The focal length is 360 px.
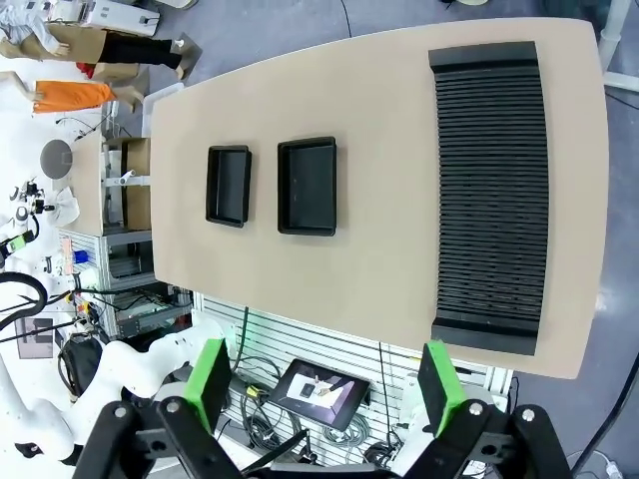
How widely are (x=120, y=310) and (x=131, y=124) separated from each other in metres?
1.798

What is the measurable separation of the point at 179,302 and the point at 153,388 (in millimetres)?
1747

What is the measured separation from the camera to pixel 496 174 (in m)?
0.498

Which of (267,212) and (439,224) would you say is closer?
(439,224)

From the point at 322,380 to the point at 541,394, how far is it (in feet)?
3.509

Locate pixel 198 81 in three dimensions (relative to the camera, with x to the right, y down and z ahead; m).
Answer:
(-0.825, -1.152, 2.173)

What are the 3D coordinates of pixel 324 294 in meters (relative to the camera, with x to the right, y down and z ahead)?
(0.013, 0.095, 0.737)

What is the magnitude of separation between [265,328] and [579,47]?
1040 millimetres

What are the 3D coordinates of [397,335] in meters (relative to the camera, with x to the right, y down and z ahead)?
(0.150, 0.164, 0.653)

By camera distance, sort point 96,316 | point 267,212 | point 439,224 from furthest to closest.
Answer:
point 96,316, point 267,212, point 439,224

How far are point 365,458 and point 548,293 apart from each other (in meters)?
0.695

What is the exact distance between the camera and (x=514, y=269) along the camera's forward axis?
499 mm

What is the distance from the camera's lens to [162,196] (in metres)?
1.045

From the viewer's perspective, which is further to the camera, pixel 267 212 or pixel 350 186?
pixel 267 212

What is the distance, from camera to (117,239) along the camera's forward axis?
1.855 metres

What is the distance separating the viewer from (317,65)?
0.675m

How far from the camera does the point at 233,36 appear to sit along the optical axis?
1937 mm

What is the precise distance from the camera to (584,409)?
1.137 m

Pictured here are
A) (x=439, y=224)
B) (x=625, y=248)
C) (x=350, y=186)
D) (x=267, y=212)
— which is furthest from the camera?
(x=625, y=248)

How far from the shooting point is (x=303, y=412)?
0.846m

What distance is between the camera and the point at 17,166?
7.647 ft

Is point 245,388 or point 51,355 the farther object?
point 51,355

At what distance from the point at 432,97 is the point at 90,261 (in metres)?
2.089
